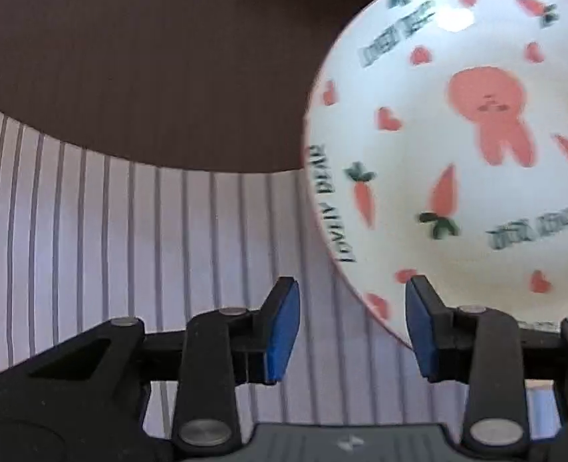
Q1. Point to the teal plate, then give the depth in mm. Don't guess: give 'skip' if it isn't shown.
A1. skip

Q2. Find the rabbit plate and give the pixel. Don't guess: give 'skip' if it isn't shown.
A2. x=501, y=155

